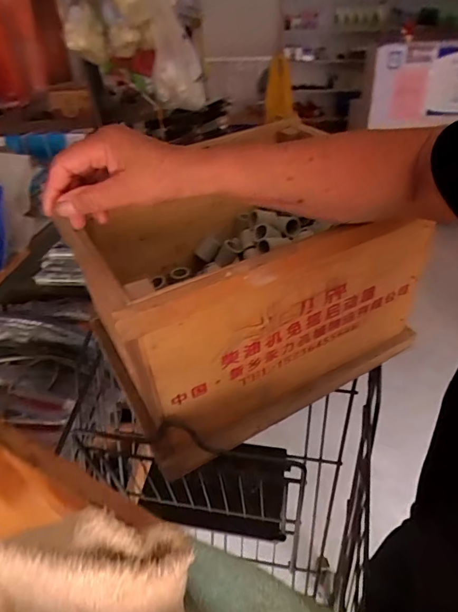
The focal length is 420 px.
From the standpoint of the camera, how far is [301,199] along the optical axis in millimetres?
369

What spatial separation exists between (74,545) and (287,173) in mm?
299

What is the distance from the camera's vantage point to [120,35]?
87.6cm

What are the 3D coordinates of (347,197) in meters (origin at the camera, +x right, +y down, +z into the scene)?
(0.105, -0.096, 0.369)

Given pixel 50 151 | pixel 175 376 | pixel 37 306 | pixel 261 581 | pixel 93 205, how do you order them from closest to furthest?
pixel 261 581
pixel 93 205
pixel 175 376
pixel 50 151
pixel 37 306

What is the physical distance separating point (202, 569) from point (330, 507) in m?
0.513

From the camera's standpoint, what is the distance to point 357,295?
49.7cm

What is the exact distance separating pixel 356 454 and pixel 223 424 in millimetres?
314

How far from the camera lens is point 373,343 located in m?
0.587

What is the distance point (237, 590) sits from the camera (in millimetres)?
259

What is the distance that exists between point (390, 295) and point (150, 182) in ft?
1.148

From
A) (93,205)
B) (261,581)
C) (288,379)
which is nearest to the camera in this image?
(261,581)

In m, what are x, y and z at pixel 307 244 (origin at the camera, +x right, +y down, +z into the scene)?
(0.073, -0.057, 0.386)

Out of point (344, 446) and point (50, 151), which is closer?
point (344, 446)

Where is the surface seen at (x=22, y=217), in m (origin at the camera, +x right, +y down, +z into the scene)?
(-0.345, -0.148, 0.698)

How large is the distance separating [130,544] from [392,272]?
42.2 centimetres

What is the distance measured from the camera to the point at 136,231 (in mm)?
614

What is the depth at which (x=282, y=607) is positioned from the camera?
0.821 ft

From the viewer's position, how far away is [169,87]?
36.91 inches

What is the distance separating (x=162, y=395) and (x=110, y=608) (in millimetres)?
225

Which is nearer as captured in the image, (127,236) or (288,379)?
(288,379)

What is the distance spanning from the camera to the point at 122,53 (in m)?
0.937

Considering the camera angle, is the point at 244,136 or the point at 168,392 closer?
the point at 168,392
